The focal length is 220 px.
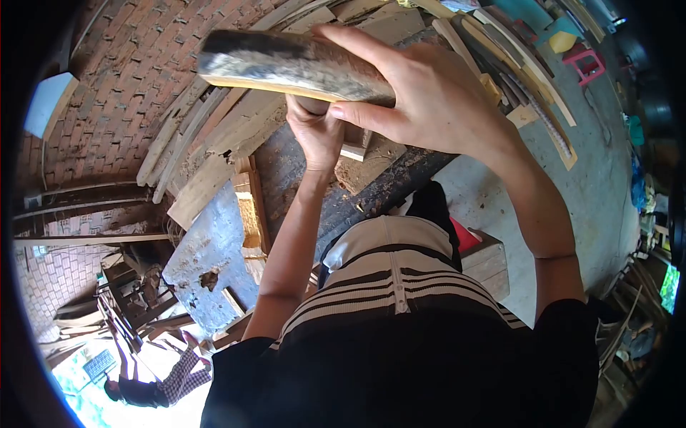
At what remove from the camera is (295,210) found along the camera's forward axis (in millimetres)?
295

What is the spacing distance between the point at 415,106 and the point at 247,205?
2.047 ft

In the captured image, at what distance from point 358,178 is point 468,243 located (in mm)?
649

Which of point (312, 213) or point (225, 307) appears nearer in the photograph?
point (312, 213)

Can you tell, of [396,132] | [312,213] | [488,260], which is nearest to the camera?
[396,132]

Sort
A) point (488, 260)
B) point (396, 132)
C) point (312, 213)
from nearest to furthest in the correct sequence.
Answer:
point (396, 132), point (312, 213), point (488, 260)

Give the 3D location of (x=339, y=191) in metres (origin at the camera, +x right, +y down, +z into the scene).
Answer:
(-0.028, -0.069, 0.618)

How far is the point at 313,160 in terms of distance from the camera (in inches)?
10.69

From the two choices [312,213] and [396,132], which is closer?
[396,132]

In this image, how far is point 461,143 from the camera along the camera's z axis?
13.3 cm

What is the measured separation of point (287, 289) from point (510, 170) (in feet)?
1.027

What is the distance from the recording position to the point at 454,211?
125.5cm

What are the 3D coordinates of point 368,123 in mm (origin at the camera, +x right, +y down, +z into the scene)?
(14, -68, 150)

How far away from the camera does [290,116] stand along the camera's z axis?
0.225 m

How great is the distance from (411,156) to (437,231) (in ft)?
0.844

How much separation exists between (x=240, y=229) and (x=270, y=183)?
0.193 meters

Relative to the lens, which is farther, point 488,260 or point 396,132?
point 488,260

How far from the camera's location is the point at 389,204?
2.023ft

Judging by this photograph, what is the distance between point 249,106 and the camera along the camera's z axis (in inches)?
31.65

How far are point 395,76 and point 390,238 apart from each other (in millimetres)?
284

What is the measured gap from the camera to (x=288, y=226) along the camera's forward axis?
0.300 meters

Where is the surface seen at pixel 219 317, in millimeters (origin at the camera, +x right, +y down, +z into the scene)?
(-557, 433, 748)

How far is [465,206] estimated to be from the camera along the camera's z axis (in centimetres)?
122.6
